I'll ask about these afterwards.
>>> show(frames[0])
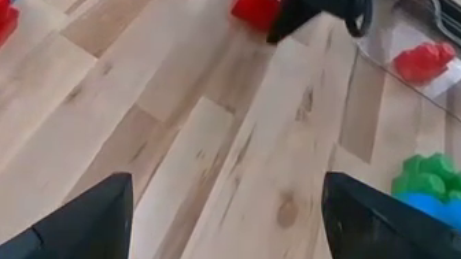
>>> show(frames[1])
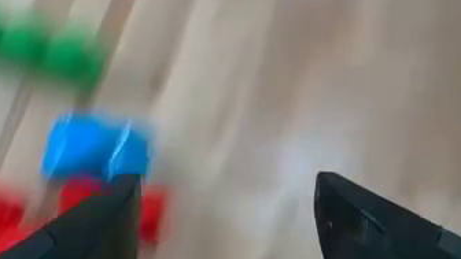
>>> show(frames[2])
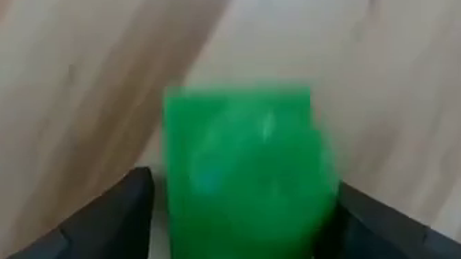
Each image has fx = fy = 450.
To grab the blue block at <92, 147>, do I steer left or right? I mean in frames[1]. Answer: My answer: left.
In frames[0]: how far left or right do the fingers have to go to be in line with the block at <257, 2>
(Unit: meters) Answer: 0.055 m right, approximately.
